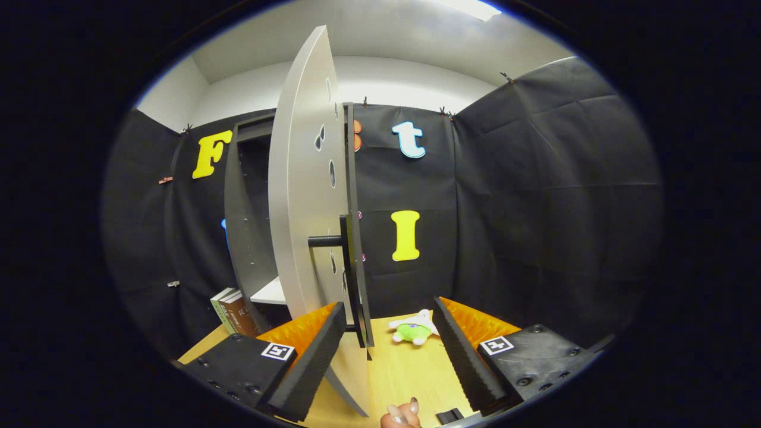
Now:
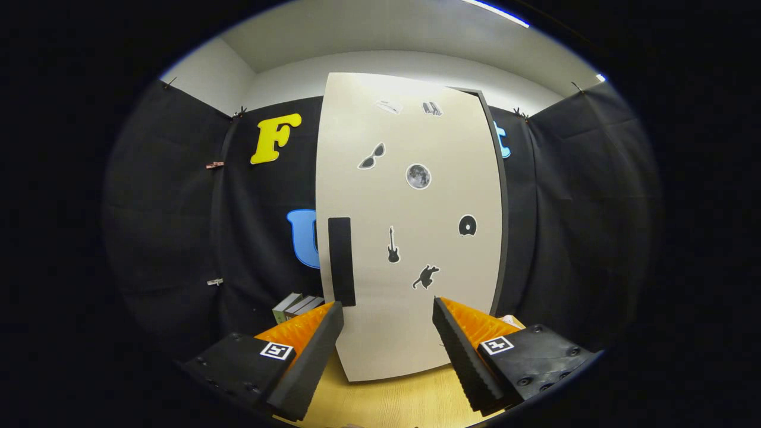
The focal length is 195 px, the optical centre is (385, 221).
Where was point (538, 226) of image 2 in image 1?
[459, 223]
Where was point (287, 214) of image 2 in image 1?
[221, 222]
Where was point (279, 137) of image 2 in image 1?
[214, 153]
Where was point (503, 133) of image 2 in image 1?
[420, 133]
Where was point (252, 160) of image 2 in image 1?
[193, 175]
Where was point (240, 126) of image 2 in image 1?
[185, 143]
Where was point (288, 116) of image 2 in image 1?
[223, 133]
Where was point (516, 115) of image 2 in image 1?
[440, 113]
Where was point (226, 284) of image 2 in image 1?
[182, 285]
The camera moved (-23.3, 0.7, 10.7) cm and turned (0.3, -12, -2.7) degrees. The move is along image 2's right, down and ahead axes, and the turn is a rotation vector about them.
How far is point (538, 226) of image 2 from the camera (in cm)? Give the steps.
Match in image 1: (459, 223)
Lens distortion: too large to triangulate
Estimated depth ~ 86.8 cm
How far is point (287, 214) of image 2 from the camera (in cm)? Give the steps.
Match in image 1: (221, 222)
Lens distortion: too large to triangulate
Estimated depth ~ 77.4 cm
